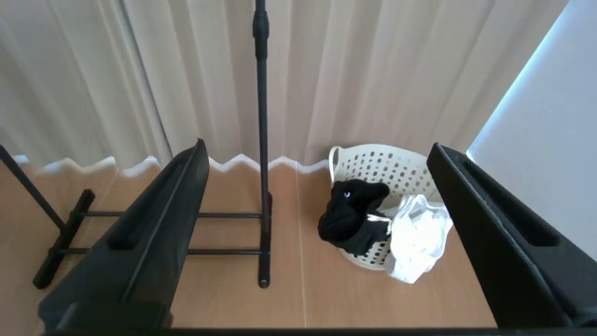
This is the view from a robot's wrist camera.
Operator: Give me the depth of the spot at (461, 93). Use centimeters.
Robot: 119.7
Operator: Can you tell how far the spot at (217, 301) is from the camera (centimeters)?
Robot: 100.4
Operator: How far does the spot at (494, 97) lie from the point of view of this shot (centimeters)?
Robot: 121.2
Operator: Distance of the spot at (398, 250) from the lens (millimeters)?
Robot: 825
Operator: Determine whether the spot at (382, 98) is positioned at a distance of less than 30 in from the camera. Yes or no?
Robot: No.
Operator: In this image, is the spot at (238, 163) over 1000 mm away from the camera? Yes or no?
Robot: Yes.
